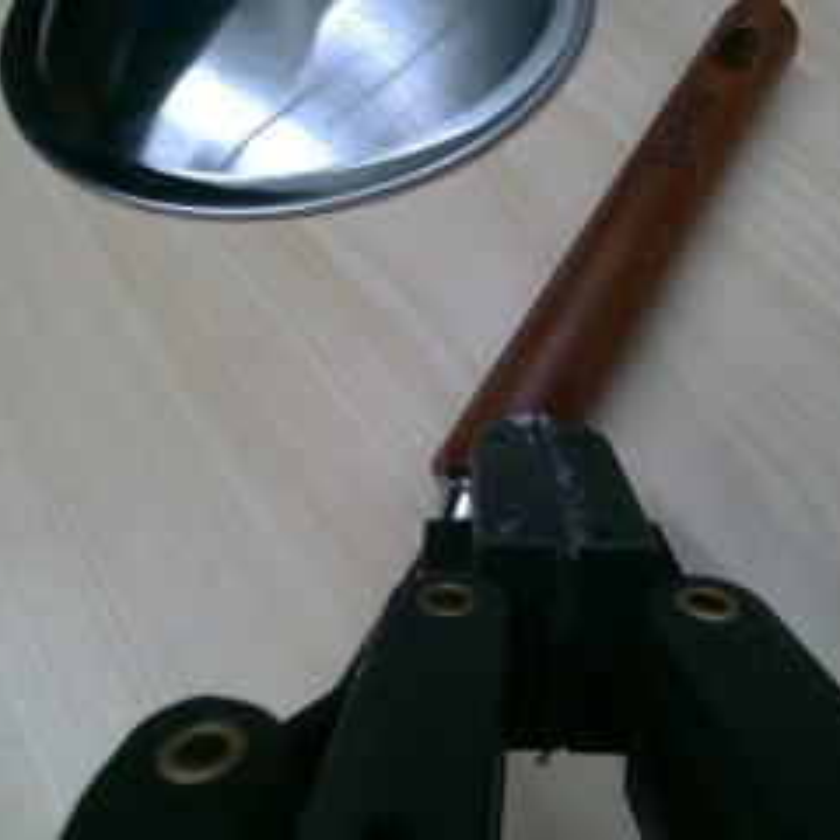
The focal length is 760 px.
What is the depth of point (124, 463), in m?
0.136
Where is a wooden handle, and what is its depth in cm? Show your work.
Pixel: (628, 246)
Endpoints: (588, 225), (664, 274)
Size in the image = √((664 − 588)² + (274 − 225)²) = 90 px
True size ≈ 1.6 cm
Depth = focal length × true size ÷ size in the image = 760 × 1.6 ÷ 90 = 13.5 cm
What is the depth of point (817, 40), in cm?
17.4
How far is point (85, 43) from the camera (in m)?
0.186
